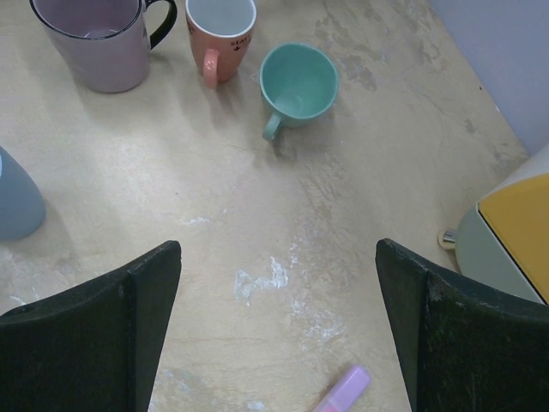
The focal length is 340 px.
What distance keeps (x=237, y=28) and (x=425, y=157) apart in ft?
0.925

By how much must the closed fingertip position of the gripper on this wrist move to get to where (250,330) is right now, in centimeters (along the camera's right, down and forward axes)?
(-2.9, 10.4, 18.5)

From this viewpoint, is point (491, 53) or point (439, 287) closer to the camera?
point (439, 287)

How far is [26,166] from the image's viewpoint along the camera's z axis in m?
0.327

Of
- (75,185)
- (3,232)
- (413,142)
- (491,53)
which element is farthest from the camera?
(491,53)

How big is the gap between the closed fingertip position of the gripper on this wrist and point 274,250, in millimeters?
214

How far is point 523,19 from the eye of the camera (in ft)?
1.416

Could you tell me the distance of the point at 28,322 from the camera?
6.4 cm

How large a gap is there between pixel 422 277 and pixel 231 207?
28.0cm

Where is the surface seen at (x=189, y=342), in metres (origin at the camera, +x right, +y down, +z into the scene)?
(-0.087, 0.126, 0.319)

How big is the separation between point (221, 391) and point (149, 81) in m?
0.337

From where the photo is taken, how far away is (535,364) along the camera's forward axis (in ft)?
0.189

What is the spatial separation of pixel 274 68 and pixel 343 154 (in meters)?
0.130

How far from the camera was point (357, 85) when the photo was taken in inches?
17.65

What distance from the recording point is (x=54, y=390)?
69 mm

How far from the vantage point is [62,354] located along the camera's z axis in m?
0.069

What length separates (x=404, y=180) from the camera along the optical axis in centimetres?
42.5

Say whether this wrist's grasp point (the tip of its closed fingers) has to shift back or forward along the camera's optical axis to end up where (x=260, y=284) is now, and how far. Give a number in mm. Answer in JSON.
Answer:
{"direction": "forward", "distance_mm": 199}

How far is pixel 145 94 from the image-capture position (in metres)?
0.375

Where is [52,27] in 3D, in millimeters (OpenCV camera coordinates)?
(-191, -154, 280)

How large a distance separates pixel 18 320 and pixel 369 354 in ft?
1.146

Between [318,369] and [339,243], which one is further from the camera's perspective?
[339,243]

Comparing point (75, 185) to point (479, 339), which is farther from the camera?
point (75, 185)

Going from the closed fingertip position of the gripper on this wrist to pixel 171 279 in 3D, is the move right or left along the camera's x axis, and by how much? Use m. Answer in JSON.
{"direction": "left", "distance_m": 0.043}

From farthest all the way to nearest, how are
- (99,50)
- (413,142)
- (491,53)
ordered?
1. (491,53)
2. (413,142)
3. (99,50)

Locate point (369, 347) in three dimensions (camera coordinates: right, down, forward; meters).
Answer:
(0.095, 0.146, 0.358)

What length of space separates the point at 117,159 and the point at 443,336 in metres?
0.348
